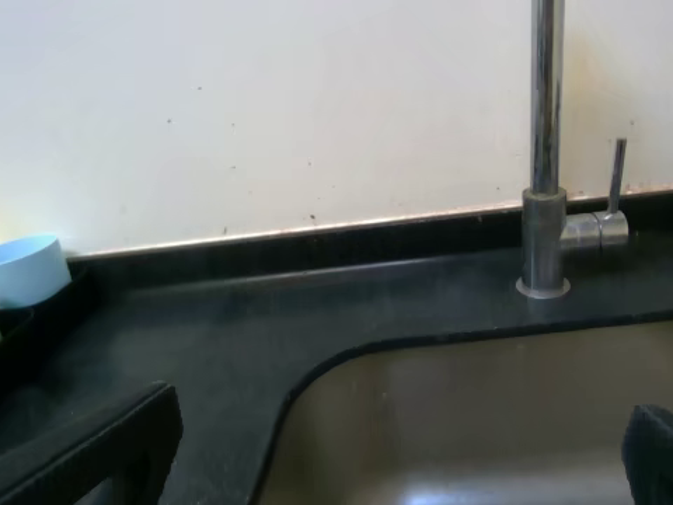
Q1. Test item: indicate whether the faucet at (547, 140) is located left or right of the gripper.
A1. I'd say right.

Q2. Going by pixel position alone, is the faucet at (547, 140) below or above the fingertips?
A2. In the photo, the faucet at (547, 140) is above the fingertips.

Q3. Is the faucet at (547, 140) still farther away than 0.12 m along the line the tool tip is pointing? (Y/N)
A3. Y

